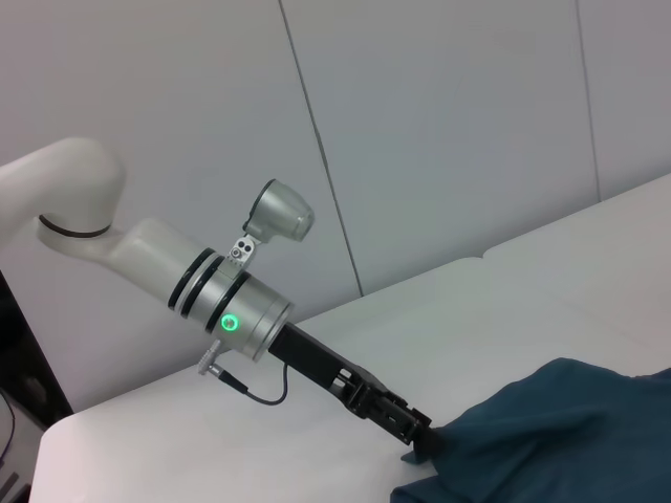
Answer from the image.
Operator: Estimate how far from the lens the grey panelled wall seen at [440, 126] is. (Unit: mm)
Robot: 808 millimetres or so.
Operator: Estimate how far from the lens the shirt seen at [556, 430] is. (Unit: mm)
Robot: 494 millimetres or so.
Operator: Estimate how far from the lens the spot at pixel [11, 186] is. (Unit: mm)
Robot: 420 millimetres or so.
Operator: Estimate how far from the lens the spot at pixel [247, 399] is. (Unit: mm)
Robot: 689 millimetres or so.
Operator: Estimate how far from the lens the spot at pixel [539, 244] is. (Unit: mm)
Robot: 838 millimetres or so.
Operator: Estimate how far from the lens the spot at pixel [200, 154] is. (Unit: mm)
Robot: 732 millimetres or so.
